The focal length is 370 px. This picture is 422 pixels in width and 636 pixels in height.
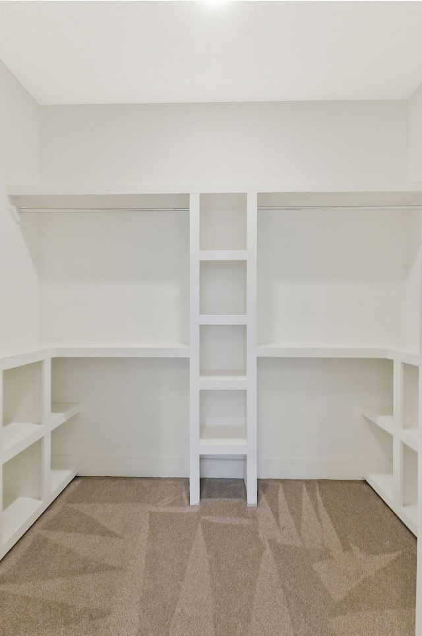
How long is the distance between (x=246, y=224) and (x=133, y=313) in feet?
3.18

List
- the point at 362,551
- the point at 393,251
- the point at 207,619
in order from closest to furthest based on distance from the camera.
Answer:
1. the point at 207,619
2. the point at 362,551
3. the point at 393,251

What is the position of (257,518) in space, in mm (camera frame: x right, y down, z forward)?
(254, 1095, 1994)

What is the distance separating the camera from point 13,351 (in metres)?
1.92

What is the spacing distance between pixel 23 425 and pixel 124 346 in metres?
0.72

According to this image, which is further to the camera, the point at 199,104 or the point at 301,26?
the point at 199,104

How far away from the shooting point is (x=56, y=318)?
99.2 inches

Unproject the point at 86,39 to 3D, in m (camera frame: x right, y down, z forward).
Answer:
(-0.64, -1.42, 1.87)

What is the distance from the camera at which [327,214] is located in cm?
246

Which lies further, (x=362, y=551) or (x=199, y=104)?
(x=199, y=104)

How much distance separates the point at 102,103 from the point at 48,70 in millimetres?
389

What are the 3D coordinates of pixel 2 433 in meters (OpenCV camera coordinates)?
(-1.06, 0.59, 1.86)

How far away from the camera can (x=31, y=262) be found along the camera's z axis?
7.80ft

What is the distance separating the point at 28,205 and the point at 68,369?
1.11 meters

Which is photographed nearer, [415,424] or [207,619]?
[207,619]

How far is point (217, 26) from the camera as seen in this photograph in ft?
5.87

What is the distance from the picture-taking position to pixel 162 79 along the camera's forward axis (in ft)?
7.16

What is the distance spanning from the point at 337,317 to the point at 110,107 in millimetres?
2072

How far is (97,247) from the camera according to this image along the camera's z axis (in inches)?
98.8

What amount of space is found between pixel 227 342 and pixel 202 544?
1.18 metres

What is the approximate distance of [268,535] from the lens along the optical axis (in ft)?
6.05

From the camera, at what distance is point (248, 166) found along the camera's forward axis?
2420mm

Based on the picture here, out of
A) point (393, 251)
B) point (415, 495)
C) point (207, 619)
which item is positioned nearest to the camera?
point (207, 619)
